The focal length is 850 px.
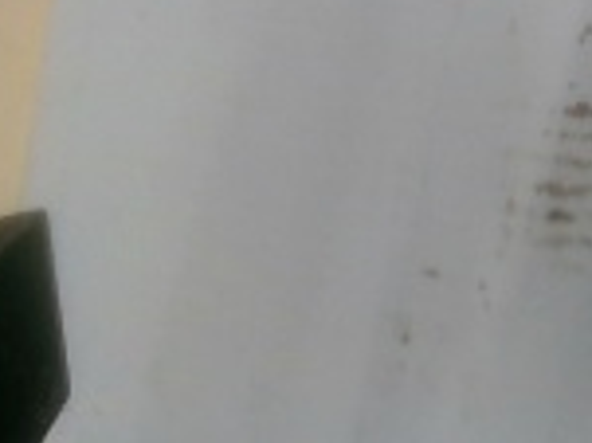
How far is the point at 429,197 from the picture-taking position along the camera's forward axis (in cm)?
37.5

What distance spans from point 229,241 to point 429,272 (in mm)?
96

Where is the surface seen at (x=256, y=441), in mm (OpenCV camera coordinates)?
(-18, 104, 403)

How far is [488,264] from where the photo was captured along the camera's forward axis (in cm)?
36.8

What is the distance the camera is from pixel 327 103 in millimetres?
388

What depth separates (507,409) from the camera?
1.204ft

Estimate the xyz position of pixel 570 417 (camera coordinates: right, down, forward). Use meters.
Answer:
(0.118, 0.084, 0.359)

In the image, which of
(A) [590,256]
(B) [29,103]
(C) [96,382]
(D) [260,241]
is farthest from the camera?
(B) [29,103]

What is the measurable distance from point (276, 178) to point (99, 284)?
106mm

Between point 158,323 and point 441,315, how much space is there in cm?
13.8

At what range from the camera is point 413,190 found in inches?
14.85

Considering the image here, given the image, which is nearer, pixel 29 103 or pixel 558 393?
pixel 558 393

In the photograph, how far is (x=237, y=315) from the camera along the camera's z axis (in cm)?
40.5

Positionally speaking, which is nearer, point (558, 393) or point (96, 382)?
point (558, 393)

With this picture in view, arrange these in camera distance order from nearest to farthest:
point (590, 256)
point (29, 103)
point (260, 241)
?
1. point (590, 256)
2. point (260, 241)
3. point (29, 103)

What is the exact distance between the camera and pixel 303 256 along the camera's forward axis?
1.292ft

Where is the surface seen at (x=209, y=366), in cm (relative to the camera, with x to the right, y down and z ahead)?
(-4.1, 6.9, 40.9)

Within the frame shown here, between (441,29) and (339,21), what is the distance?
4.7cm

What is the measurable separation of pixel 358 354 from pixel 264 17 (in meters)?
0.161

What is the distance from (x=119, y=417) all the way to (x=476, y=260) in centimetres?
19.2

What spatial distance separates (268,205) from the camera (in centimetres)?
39.8

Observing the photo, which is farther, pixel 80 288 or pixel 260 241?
pixel 80 288

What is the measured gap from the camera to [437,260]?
1.229 feet
